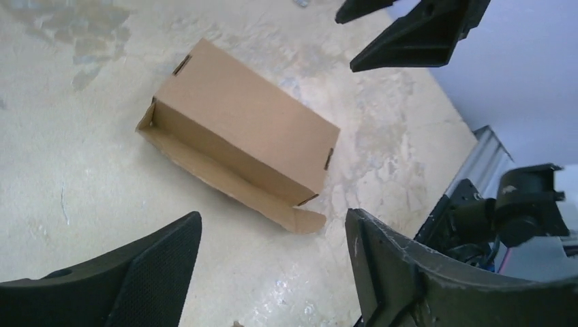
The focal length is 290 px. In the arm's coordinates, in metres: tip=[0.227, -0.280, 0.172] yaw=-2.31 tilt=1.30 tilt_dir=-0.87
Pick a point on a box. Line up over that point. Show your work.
Box: at (223, 122)
Going straight down, the gripper lands at: (208, 254)
Gap right in the image ≈ -0.011 m (as if seen from straight overhead; perspective puts the point's pixel right of the landing spot)
Gap up in the image ≈ 0.113 m
Image right, in the arm's axes = (cos(yaw), sin(yaw)) = (cos(-2.31), sin(-2.31)) = (-0.674, -0.739)
Image up, in the arm's axes = (-sin(yaw), cos(yaw)) = (0.739, -0.674)
Move = gap right · image right + gap up · image up = -0.011 · (-0.674, -0.739) + 0.113 · (0.739, -0.674) = (0.091, -0.068) m
Goal = tip + move = (0.227, -0.280) + (0.091, -0.068) = (0.318, -0.348) m
Length of the move = √(0.091² + (-0.068)²) = 0.114 m
Lined up before moving (within 0.02 m)? 0.114 ≥ 0.02, so no
